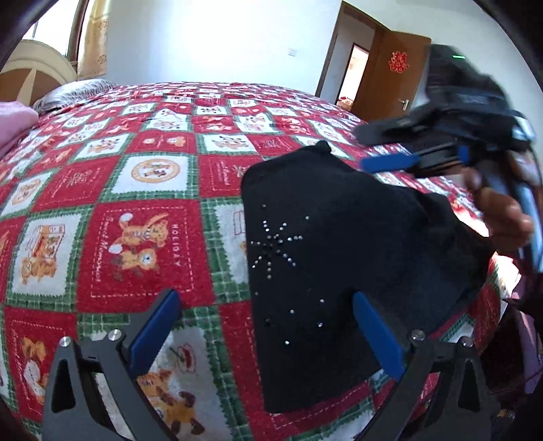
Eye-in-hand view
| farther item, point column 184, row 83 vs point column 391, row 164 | Point column 184, row 83. |
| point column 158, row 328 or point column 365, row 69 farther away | Point column 365, row 69. |
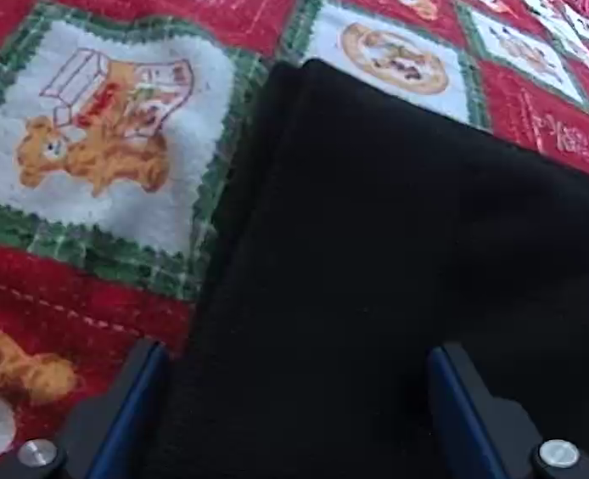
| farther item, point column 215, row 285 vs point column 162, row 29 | Point column 162, row 29. |
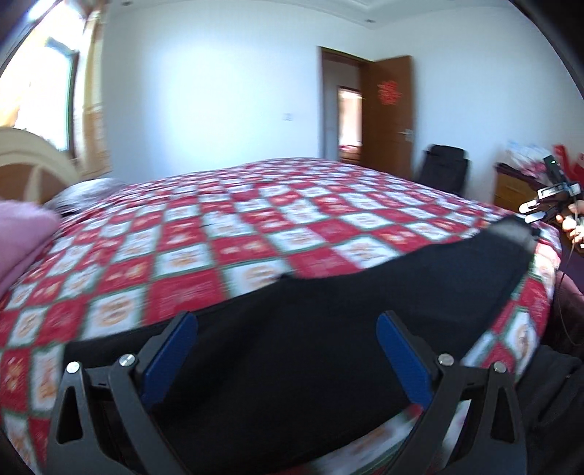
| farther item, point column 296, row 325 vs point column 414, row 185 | Point column 414, row 185. |
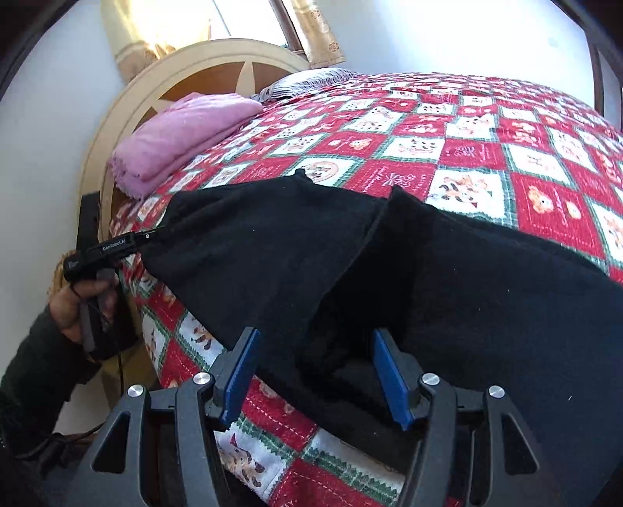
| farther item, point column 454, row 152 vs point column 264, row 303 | Point column 454, row 152. |
